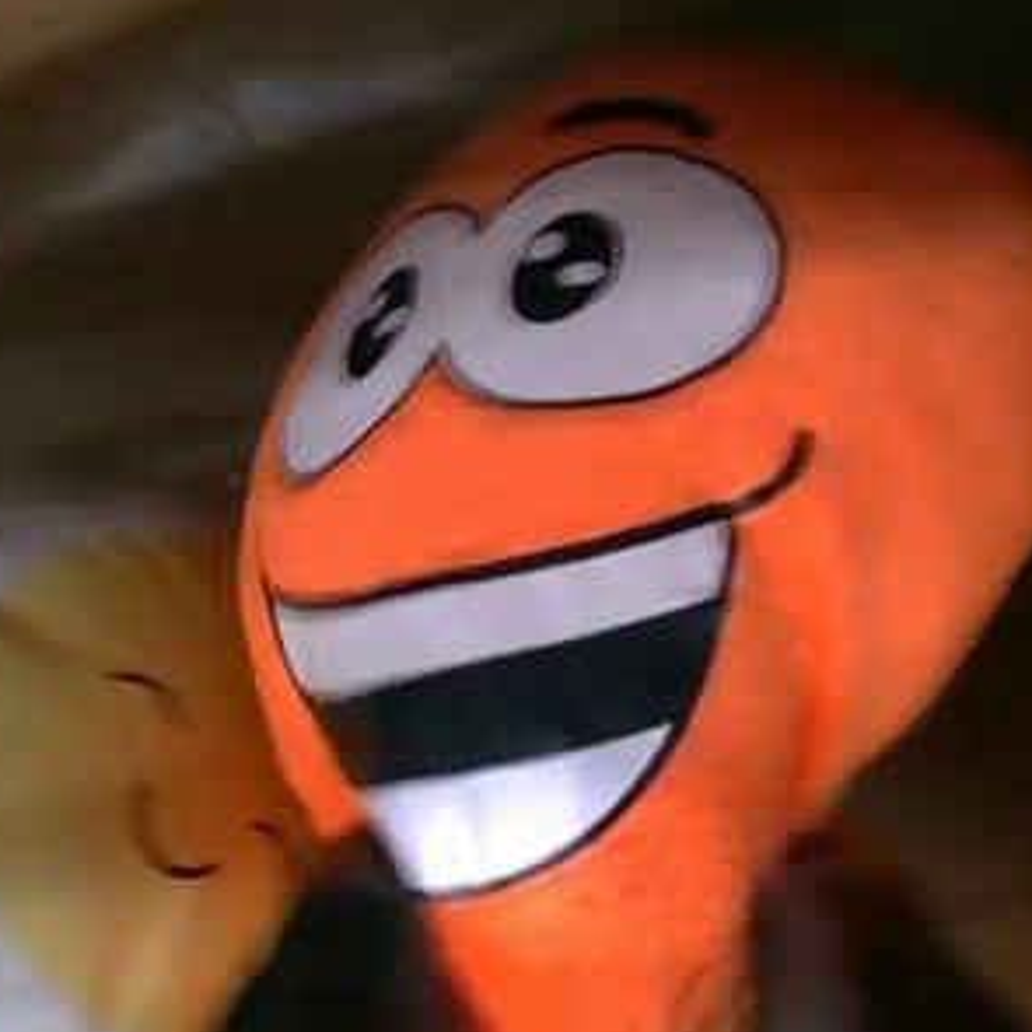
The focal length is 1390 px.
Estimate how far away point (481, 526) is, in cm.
9.1
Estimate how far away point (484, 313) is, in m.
0.09
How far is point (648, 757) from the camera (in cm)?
7.9
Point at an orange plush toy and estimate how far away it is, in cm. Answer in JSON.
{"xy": [680, 432], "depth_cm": 8.8}
